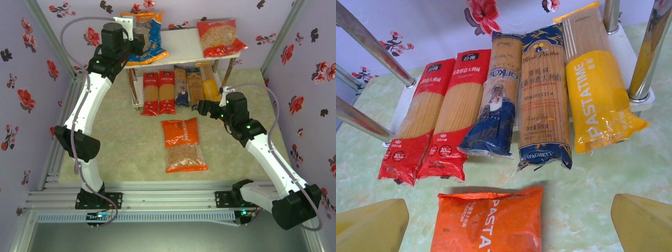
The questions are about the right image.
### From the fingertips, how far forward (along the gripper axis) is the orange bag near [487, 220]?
Approximately 5.5 inches.

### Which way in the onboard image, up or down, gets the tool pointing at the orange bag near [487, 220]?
Down.

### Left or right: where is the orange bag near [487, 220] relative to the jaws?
Left.

